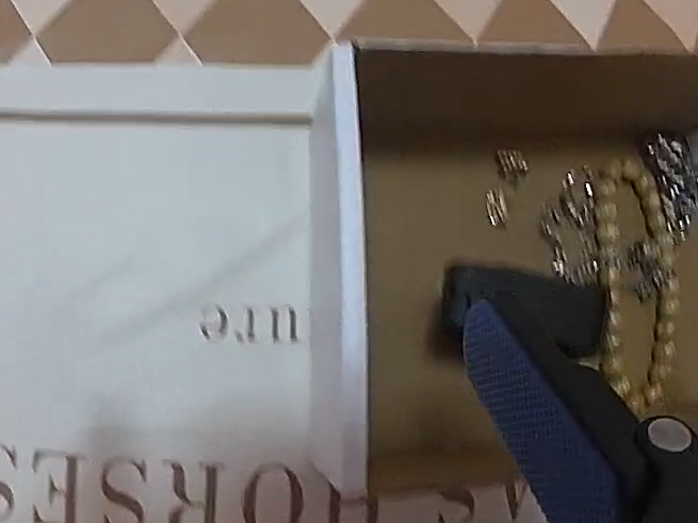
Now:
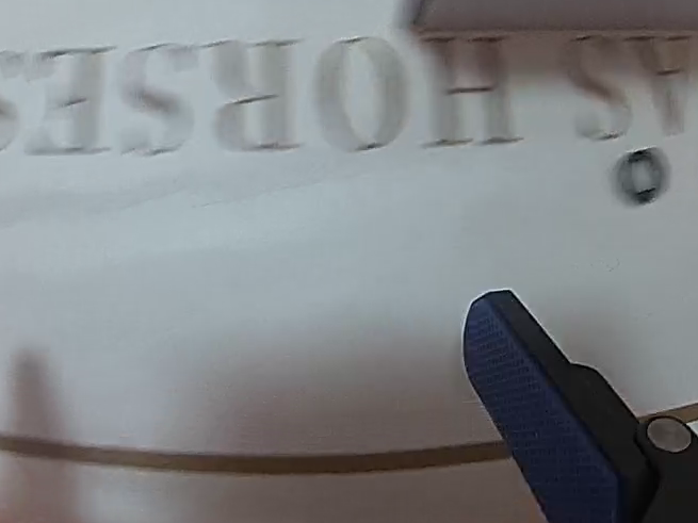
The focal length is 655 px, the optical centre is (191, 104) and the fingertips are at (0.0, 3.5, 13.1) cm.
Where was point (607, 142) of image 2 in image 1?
out of view
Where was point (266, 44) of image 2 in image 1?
[203, 467]
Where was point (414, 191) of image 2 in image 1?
out of view
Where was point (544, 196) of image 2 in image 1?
out of view
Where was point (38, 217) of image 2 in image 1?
out of view
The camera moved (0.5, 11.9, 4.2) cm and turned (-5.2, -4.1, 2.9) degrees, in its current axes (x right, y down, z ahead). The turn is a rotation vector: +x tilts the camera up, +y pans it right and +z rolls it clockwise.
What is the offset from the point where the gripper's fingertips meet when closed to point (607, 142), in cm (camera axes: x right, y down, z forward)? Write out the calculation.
Same point in image 1: out of view, so can't triangulate
Estimated depth ≈ 14.4 cm
Right of the camera ≈ 10.7 cm
Down from the camera ≈ 1.0 cm
Offset = (right, down, depth) - fingertips = (10.7, 1.0, 14.4) - (0.0, 3.5, 13.1) = (10.7, -2.5, 1.3) cm
Between the fingers? no
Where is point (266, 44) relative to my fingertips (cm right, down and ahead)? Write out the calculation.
Same point in image 1: (203, 467)
Lens distortion: too large to triangulate
Estimated depth ≈ 16.5 cm
Right of the camera = (x - centre x) × depth / focal length = (266 - 191) × 16.5 / 655 = 1.9 cm
Down from the camera = (y - centre y) × depth / focal length = (44 - 104) × 16.5 / 655 = -1.5 cm
Offset = (right, down, depth) - fingertips = (1.9, -1.5, 16.5) - (0.0, 3.5, 13.1) = (1.9, -5.0, 3.4) cm
Between the fingers? no
